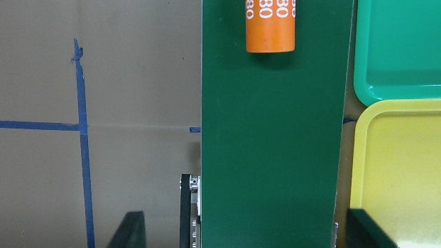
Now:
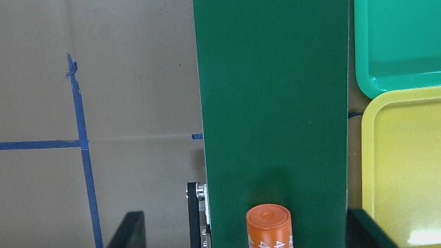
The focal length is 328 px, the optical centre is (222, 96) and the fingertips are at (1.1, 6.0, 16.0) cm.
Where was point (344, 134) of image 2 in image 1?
[338, 138]
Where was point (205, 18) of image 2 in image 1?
[213, 14]
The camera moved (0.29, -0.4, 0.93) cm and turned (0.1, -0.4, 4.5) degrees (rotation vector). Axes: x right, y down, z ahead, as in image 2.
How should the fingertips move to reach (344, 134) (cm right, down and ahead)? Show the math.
Same point in image 1: (338, 138)
Lens distortion: small
Without the rotation = (338, 138) rotated by (-0.1, 0.4, -4.5) degrees = (344, 129)
Shift in y = 129 − 134 = -5 px, too small to triangulate
Depth ≈ 33.6 cm
Right of the camera = (x − centre x) × depth ÷ focal length = (344 − 222) × 33.6 ÷ 328 = 12.5 cm
Down from the camera = (y − centre y) × depth ÷ focal length = (134 − 96) × 33.6 ÷ 328 = 3.9 cm
From the fingertips = (right, down, depth) − fingertips = (12.5, 3.9, 33.6) − (1.1, 6.0, 16.0) = (11.4, -2.1, 17.6) cm
Is that point where the fingertips would close? no
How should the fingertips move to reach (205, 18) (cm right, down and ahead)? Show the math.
Same point in image 1: (213, 14)
Lens distortion: small
Without the rotation = (213, 14) rotated by (-0.1, 0.4, -4.5) degrees = (209, 15)
Shift in x = 209 − 205 = 4 px, too small to triangulate
Depth ≈ 31.3 cm
Right of the camera = (x − centre x) × depth ÷ focal length = (205 − 222) × 31.3 ÷ 328 = -1.6 cm
Down from the camera = (y − centre y) × depth ÷ focal length = (18 − 96) × 31.3 ÷ 328 = -7.4 cm
From the fingertips = (right, down, depth) − fingertips = (-1.6, -7.4, 31.3) − (1.1, 6.0, 16.0) = (-2.7, -13.4, 15.3) cm
Is that point where the fingertips would close? no
